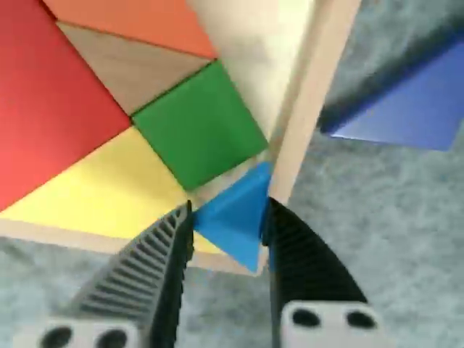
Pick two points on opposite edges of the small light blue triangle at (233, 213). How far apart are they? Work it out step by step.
Actual size: about 2.4 cm
Endpoints: (199, 208), (264, 218)
Size in the image = sqrt((264 - 199)^2 + (218 - 208)^2) = 66 px
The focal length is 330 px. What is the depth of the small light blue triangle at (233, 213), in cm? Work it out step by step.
Depth = focal length * actual size / size in the image = 330 * 2.4 / 66 = 12.0 cm
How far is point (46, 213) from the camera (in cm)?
13.0
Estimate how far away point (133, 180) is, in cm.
12.4
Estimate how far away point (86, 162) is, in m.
0.120
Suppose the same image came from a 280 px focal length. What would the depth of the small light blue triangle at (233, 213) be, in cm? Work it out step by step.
Depth = focal length * actual size / size in the image = 280 * 2.4 / 66 = 10.2 cm
